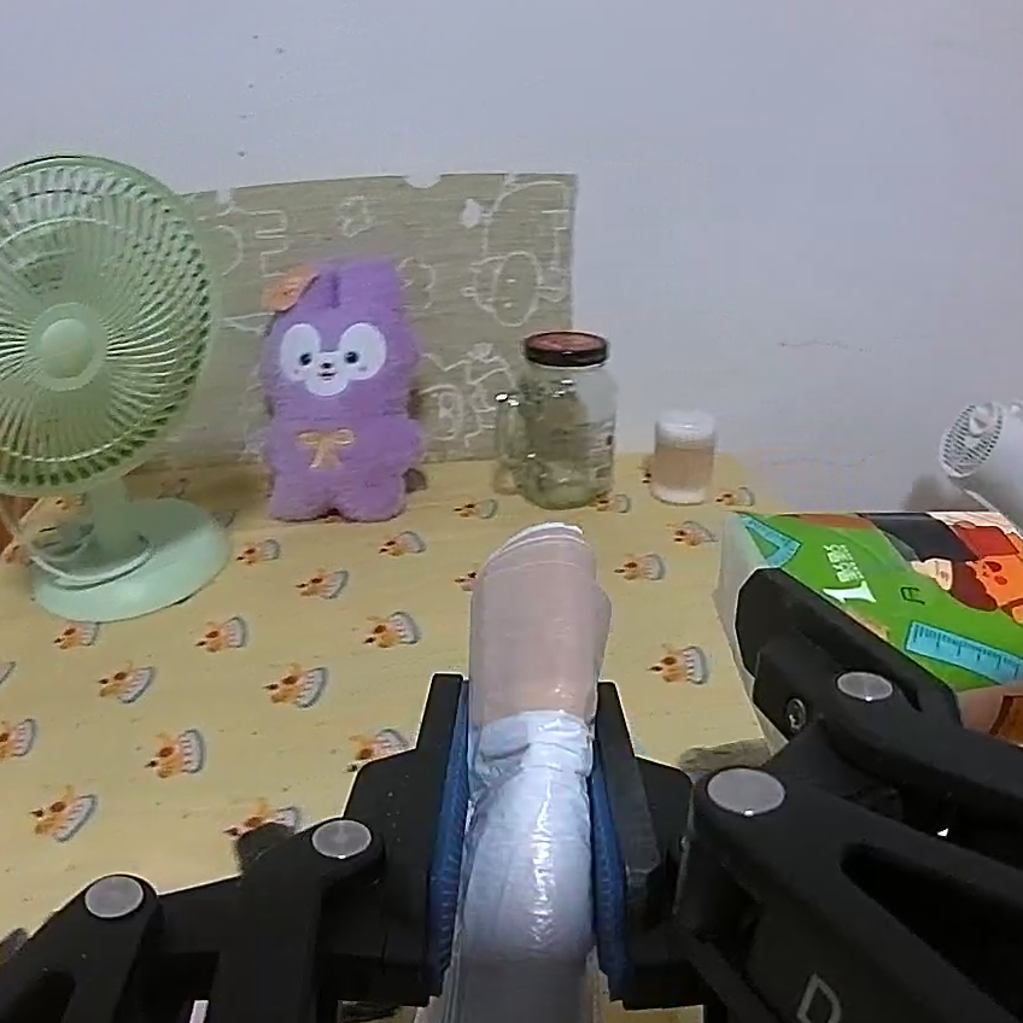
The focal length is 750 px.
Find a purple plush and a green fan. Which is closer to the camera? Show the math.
Purple plush: at (339, 399), depth: about 58.8 cm
Green fan: at (62, 375), depth: about 36.9 cm
Compare the depths: 36.9 < 58.8
Closer to the camera: green fan
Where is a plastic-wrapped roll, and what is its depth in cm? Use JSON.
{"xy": [535, 749], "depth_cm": 9.2}
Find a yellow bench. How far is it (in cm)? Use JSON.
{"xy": [146, 701], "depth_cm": 40.7}
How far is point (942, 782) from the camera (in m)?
0.064
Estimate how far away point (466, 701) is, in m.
0.107
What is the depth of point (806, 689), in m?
0.091
